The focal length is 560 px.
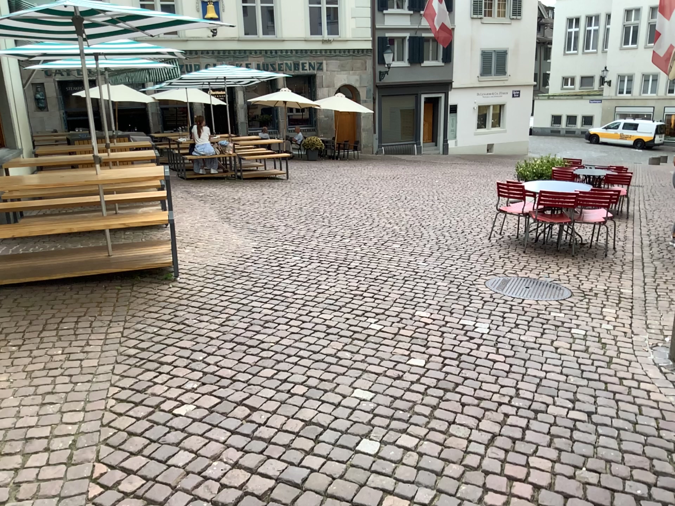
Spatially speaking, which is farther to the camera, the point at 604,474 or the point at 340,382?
the point at 340,382

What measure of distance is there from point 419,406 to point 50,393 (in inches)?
76.3

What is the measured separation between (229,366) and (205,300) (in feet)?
3.87

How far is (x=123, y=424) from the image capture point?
8.68ft

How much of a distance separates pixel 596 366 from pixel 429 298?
147 cm

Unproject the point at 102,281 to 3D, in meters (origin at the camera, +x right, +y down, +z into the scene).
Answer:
(-1.96, 0.25, 4.79)

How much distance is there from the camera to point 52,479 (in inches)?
89.1

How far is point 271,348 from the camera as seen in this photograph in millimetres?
3514

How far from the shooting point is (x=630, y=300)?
469 centimetres

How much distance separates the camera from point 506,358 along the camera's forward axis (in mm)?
3471

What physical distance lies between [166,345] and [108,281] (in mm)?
1556

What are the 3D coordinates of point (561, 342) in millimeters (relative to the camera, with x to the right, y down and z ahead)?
(1550, 603, 3771)

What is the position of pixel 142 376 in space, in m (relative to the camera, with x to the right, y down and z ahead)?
(-1.05, 0.69, 3.11)

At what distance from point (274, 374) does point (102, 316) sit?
5.25 ft

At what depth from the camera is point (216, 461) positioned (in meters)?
2.37

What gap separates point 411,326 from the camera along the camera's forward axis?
394 centimetres

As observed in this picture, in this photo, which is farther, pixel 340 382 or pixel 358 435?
pixel 340 382

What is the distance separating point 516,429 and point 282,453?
3.67 feet

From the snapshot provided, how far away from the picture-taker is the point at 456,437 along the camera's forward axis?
257 centimetres

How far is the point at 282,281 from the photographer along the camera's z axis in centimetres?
476
